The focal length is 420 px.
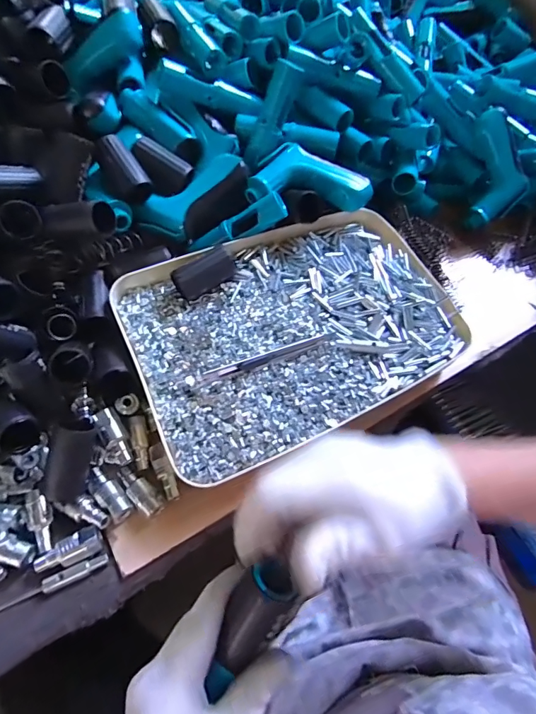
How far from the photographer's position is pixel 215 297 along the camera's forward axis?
435mm

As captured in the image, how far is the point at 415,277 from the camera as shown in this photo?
1.544ft

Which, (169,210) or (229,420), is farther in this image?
(169,210)

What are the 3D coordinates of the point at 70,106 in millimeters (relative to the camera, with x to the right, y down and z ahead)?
(-206, -261, 441)

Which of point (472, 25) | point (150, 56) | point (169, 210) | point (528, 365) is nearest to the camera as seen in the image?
point (169, 210)

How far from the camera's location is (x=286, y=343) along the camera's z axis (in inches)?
16.06

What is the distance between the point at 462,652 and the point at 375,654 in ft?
0.28

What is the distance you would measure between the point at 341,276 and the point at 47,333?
30.0 cm

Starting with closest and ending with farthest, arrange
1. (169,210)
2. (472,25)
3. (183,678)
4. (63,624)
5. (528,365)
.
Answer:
1. (183,678)
2. (63,624)
3. (169,210)
4. (528,365)
5. (472,25)

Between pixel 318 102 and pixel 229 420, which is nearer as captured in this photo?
pixel 229 420

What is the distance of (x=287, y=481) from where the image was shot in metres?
0.24

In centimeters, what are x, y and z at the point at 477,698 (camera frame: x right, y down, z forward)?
(13.4, 21.8, 27.0)

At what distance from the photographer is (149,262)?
42.9cm

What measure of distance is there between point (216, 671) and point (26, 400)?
0.836 feet

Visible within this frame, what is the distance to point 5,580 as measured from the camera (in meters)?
0.34

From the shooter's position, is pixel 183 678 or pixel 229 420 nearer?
pixel 183 678

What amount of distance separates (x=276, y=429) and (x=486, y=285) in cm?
36.4

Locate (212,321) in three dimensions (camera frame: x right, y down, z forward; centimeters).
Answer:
(-5.5, -3.5, 41.7)

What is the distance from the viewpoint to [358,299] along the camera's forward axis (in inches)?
17.55

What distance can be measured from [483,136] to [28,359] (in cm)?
58.5

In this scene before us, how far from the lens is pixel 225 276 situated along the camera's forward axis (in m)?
0.43

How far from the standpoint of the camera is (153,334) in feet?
1.34

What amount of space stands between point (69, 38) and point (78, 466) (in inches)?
17.42
